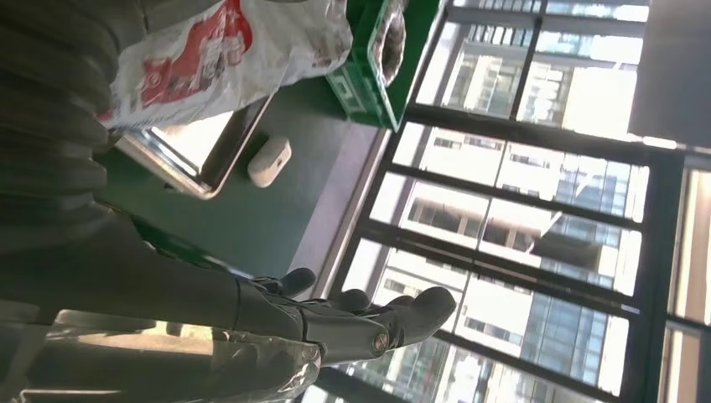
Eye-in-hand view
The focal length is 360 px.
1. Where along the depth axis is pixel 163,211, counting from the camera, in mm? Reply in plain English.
Seen from the camera, pixel 163,211 lies at a depth of 454 millimetres.
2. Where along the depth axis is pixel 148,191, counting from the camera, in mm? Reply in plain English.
Seen from the camera, pixel 148,191 lies at a depth of 424 millimetres.
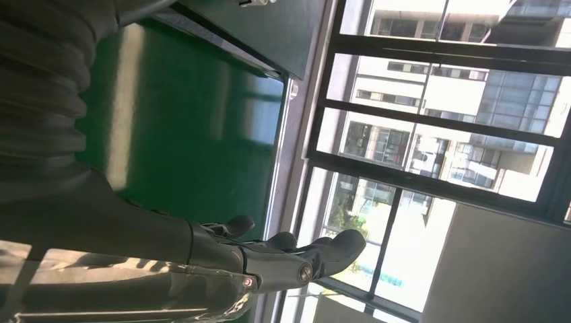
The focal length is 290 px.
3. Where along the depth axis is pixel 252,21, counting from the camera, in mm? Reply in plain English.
Seen from the camera, pixel 252,21 lies at a depth of 579 millimetres.
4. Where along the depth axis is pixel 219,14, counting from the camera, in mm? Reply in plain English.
Seen from the camera, pixel 219,14 lies at a depth of 477 millimetres.
